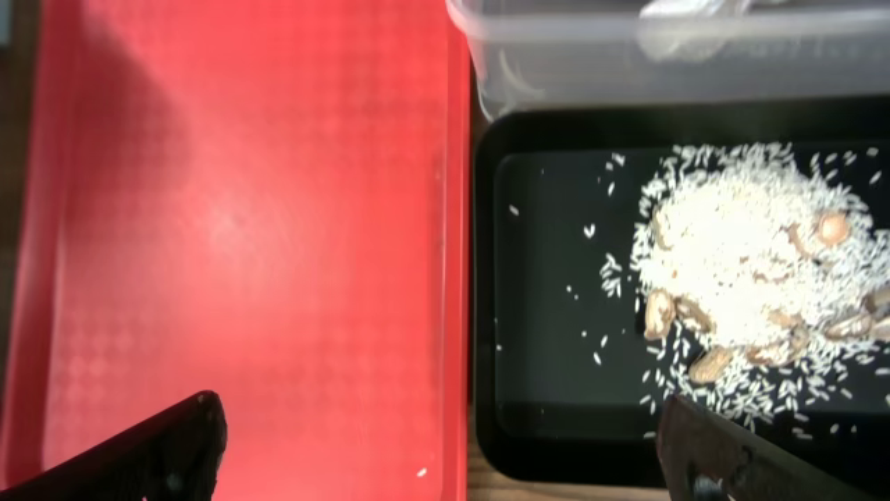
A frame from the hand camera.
forward distance from the fingertips along the tool axis to the black tray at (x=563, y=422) = 11.9 centimeters
up/down move to align with the black tray (tool frame) = down by 12.3 centimeters
